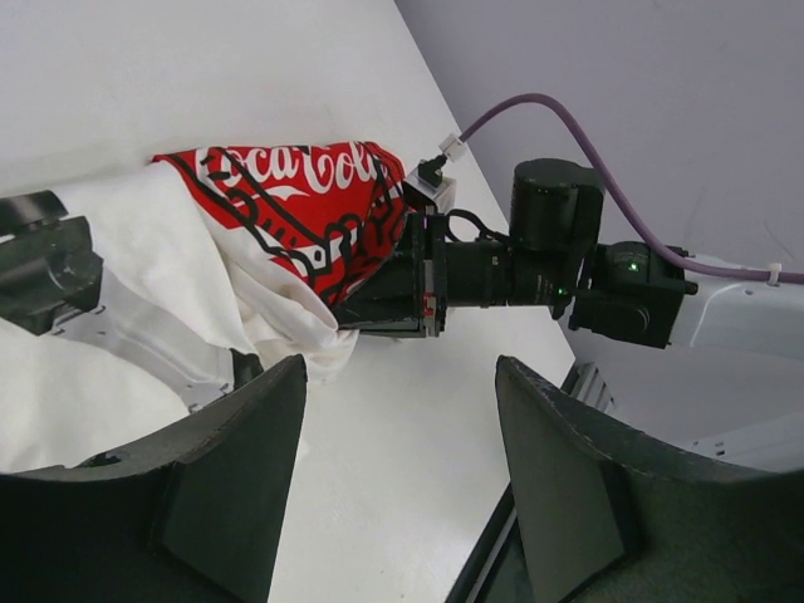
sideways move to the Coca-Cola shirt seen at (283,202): 3.8 inches to the left
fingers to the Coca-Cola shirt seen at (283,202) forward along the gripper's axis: 9.1 inches
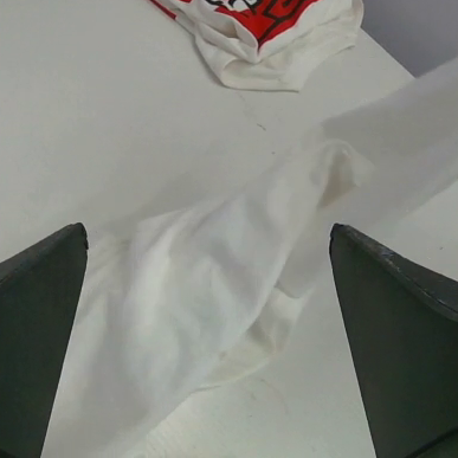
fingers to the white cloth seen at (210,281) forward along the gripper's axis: 2.4 inches
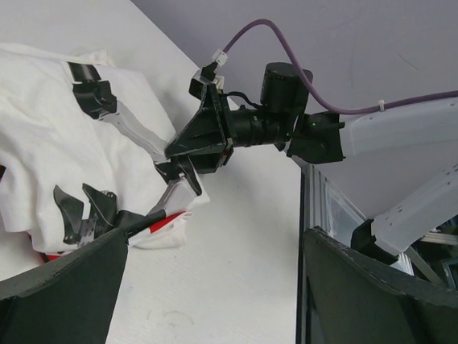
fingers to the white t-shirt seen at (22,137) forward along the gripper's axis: 5.7 inches
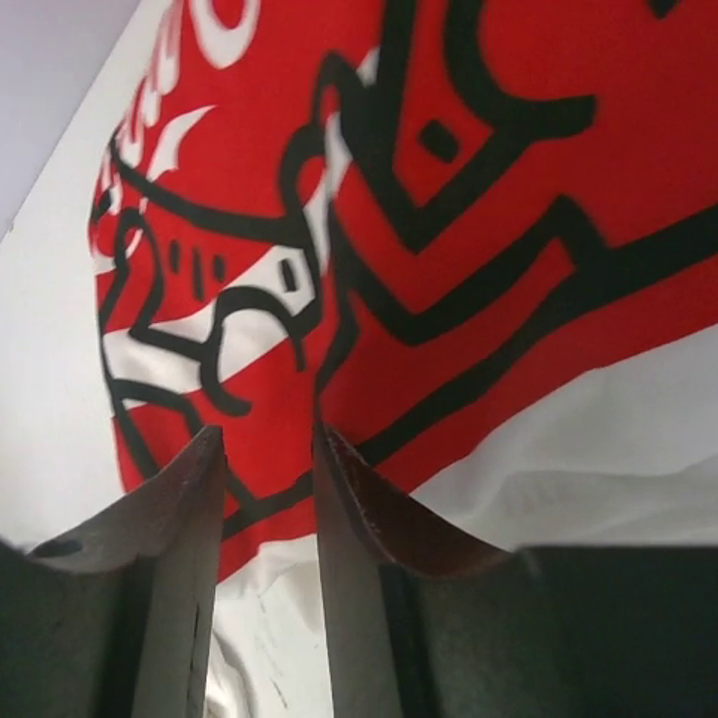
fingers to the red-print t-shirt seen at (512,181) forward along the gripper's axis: 0.7 inches
